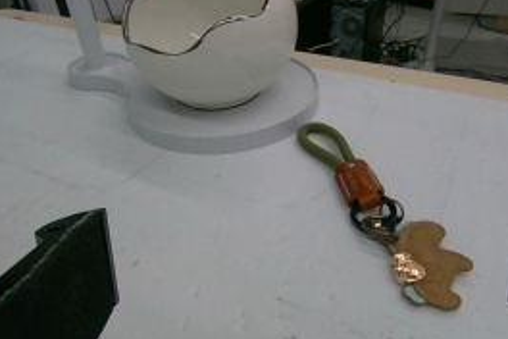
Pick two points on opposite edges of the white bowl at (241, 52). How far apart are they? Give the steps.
Real size ≈ 12.1 cm
Opposite edges: (126, 43), (293, 43)
Apparent size = 293 − 126 = 167 px
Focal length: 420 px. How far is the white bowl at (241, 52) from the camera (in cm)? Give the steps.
Depth = focal length × real size ÷ apparent size = 420 × 12.1 ÷ 167 = 30.4 cm
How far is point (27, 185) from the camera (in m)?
0.294
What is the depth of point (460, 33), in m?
2.047
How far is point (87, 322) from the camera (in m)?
0.079
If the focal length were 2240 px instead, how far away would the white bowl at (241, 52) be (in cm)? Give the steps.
Depth = focal length × real size ÷ apparent size = 2240 × 12.1 ÷ 167 = 162.3 cm
